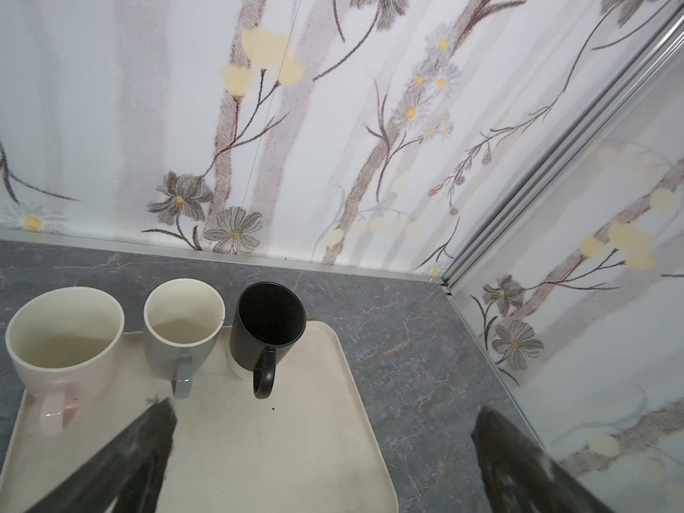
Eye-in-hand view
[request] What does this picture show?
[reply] It shows a pink, a grey and a black mug standing together on a cream tray, on a dark grey marbled counter against floral wall panels, with dark gripper fingers in the foreground.
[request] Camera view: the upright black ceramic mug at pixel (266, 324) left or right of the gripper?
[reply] Left.
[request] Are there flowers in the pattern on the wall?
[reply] Yes, the wall panels are decorated with flowers.
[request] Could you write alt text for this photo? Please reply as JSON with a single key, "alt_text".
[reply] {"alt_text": "Three mugs on a pale tray on a grey countertop, in front of wall panels with a flower and tree pattern."}
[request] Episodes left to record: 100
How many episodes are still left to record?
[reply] There are 100 episodes left to record.
